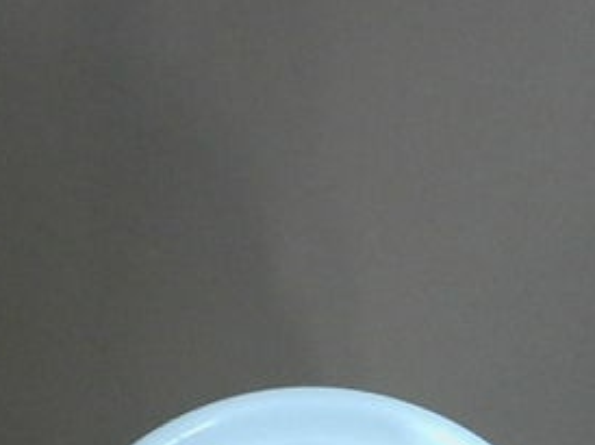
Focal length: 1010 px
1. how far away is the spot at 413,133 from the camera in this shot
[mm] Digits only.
316
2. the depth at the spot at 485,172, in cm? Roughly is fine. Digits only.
32
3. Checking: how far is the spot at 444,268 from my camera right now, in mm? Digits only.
316
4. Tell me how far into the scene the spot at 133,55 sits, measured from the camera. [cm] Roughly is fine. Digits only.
31
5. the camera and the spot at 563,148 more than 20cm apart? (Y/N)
Y
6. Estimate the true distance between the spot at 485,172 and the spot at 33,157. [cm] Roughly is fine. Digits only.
14
